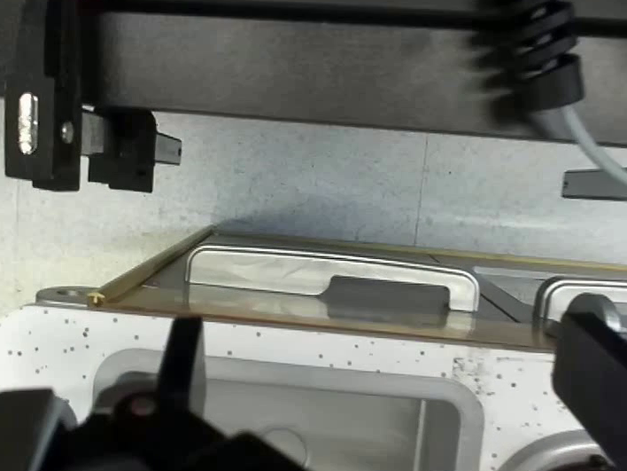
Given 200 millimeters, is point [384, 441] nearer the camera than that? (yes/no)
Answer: no
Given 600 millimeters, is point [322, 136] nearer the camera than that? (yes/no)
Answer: no
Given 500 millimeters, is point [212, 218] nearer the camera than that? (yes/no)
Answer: no
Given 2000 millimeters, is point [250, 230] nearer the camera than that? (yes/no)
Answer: yes
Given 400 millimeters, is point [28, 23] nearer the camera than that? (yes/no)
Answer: yes
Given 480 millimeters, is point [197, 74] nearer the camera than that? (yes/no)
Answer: yes
